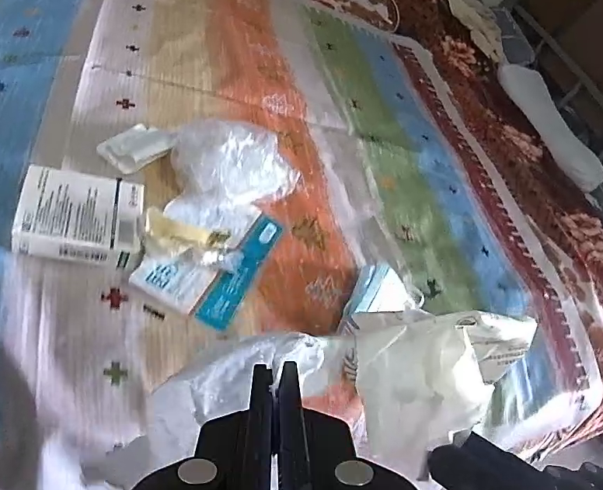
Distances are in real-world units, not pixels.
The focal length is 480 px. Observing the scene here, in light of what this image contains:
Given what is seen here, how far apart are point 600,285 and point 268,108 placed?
0.619 metres

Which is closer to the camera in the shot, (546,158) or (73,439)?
(73,439)

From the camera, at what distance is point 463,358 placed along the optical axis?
7.20 inches

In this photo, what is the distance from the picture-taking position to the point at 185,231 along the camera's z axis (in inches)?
13.46

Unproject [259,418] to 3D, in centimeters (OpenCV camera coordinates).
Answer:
(-0.8, 3.5, 9.3)

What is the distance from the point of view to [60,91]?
42.8 cm

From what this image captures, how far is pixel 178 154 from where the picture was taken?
0.403 m

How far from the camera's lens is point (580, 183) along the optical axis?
0.950 meters

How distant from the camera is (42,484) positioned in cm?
23.9

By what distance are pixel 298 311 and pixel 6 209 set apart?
0.260m

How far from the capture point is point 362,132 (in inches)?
25.92

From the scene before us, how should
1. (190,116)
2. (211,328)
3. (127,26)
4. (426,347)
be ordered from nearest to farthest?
(426,347) < (211,328) < (190,116) < (127,26)

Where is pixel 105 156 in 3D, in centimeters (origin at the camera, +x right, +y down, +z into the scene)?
(-17.7, -8.2, 40.3)

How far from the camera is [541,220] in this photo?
2.521 ft

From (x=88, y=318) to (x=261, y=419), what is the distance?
25.7 centimetres

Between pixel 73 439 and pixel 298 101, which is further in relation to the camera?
pixel 298 101

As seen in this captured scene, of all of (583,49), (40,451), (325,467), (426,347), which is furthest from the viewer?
(583,49)

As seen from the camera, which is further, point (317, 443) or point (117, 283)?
point (117, 283)

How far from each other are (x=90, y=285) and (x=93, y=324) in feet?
0.114

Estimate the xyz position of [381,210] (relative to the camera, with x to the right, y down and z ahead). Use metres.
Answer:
(0.097, -0.042, 0.569)

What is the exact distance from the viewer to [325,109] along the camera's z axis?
0.645 metres

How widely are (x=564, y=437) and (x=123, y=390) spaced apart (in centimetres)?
59.7

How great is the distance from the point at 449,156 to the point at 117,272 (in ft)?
1.931
